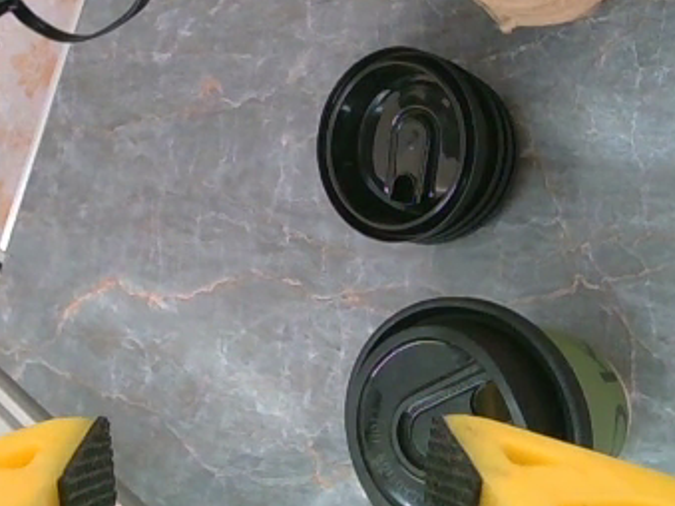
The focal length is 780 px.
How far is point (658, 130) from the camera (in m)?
0.34
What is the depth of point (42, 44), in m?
0.72
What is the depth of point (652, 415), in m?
0.33
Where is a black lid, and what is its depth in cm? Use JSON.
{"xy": [449, 355], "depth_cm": 26.3}
